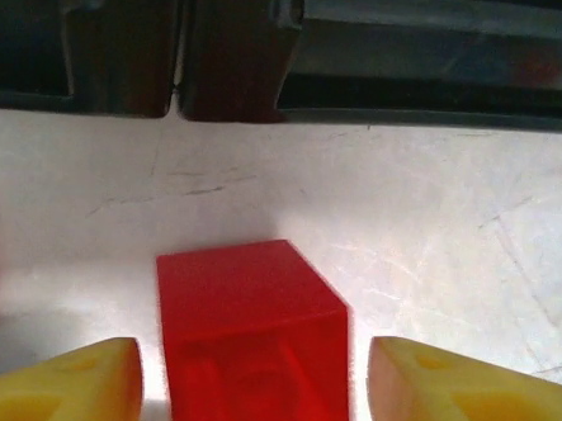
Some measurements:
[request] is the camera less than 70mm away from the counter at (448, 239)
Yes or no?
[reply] no
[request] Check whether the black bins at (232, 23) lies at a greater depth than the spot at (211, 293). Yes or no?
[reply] no
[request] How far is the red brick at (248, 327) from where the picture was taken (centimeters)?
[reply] approx. 8cm
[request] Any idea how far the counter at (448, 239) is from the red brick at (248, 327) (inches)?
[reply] approx. 3in
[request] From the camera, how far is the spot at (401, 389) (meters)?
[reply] approx. 0.08m
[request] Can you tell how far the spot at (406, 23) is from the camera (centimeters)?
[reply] approx. 7cm
